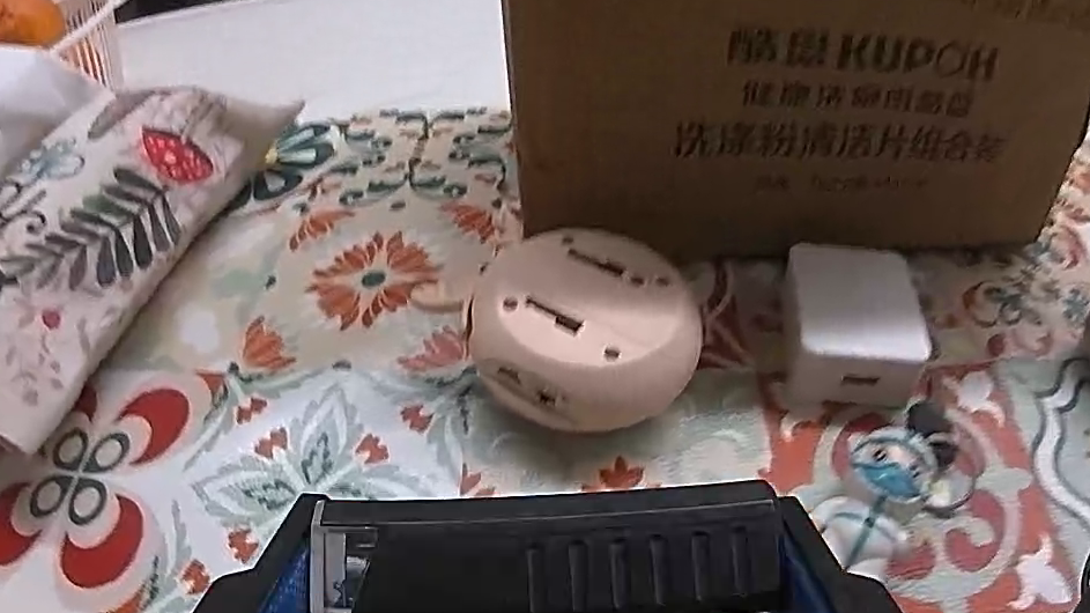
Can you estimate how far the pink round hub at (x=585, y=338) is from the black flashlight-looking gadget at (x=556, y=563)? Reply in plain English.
approx 10.5 centimetres
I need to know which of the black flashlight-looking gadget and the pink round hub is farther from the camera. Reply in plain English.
The pink round hub is farther.
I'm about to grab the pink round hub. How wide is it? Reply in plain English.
About 6.7 centimetres, judging by the image.
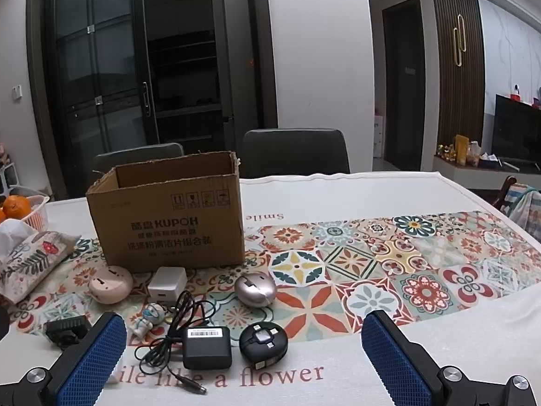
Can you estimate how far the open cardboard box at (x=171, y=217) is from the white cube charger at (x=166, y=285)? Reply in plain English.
approx 9.5 centimetres
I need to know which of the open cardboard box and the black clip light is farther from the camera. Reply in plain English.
The open cardboard box is farther.
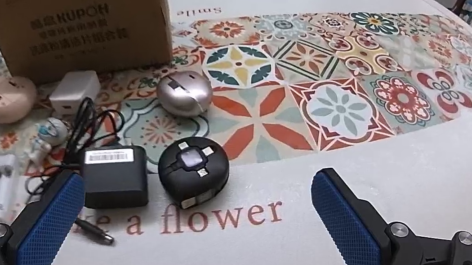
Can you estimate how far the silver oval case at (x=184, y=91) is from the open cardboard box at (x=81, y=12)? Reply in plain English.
approx 15.0 centimetres
